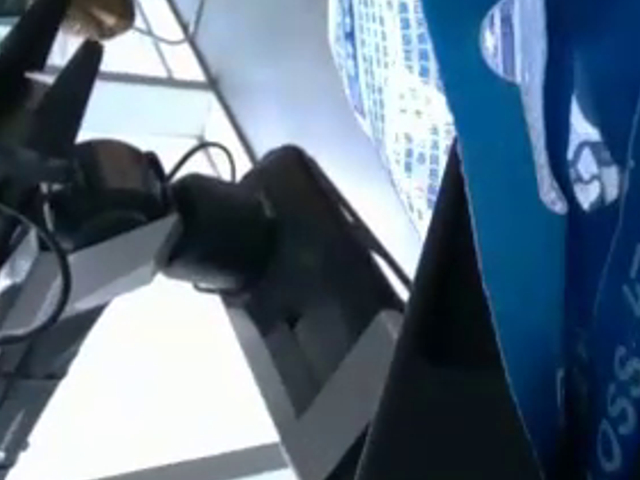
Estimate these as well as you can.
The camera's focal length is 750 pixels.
### How far off is the surface at 428,460 from whoever took this picture?
7 cm

### Depth estimate for the surface at 76,275, please.
55 cm

### Which is closer: the surface at 451,467, the surface at 389,30?
the surface at 451,467

